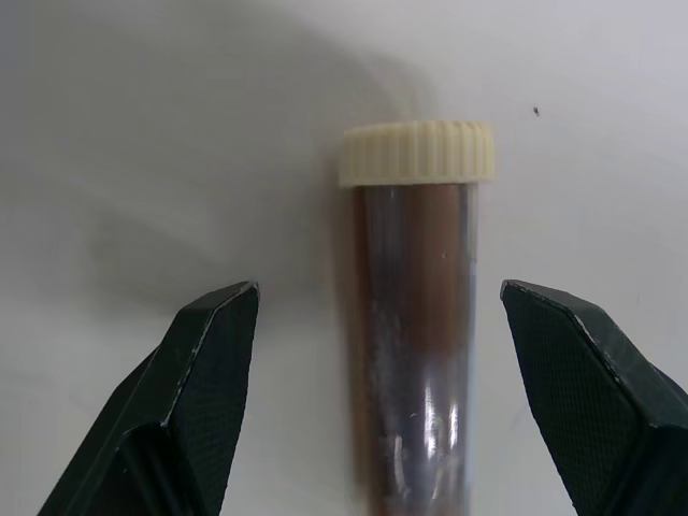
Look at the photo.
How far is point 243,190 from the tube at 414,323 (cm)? Approx. 5.1 cm
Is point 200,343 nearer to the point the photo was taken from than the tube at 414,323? Yes
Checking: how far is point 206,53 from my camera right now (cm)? Approx. 9.4 cm
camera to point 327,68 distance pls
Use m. Approx. 0.103 m
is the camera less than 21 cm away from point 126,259 Yes
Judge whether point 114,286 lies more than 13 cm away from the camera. No
